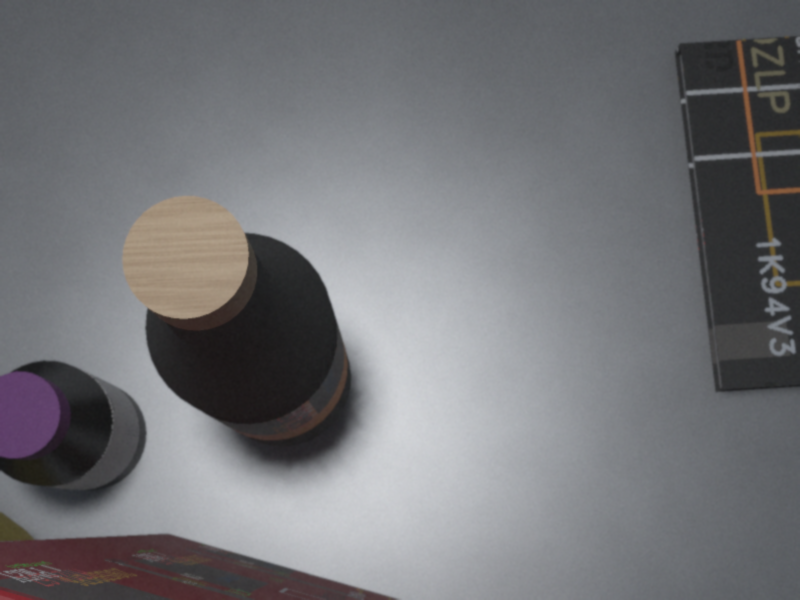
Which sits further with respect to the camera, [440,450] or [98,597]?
[440,450]

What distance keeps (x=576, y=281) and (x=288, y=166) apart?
0.14 metres

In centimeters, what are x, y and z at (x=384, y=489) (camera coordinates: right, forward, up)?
(-0.7, 48.8, -8.1)

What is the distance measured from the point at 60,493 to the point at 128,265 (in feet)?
0.82

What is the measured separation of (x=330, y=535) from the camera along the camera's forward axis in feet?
1.59

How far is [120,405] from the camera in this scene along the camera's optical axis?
1.484 feet

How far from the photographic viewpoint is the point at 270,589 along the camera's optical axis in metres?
0.35

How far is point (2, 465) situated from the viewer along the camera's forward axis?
41.5 cm

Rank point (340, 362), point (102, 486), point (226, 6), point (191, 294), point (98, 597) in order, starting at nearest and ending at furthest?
point (98, 597) → point (191, 294) → point (340, 362) → point (102, 486) → point (226, 6)

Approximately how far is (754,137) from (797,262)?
5.9cm

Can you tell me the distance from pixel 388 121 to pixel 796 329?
0.20 meters

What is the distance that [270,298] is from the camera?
313 mm

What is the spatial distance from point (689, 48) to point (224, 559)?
302mm

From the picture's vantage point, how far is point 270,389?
345mm

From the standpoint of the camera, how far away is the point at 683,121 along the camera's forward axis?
0.52 metres

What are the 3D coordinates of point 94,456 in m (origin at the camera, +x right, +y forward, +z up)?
(-0.113, 0.422, -0.058)

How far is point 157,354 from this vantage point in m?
0.35

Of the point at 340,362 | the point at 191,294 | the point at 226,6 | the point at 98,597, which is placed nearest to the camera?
the point at 98,597

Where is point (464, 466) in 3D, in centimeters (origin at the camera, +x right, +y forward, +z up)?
(2.8, 48.9, -7.2)

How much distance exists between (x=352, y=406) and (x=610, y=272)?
0.13m

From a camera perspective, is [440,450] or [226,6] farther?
[226,6]

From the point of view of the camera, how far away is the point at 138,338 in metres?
0.50
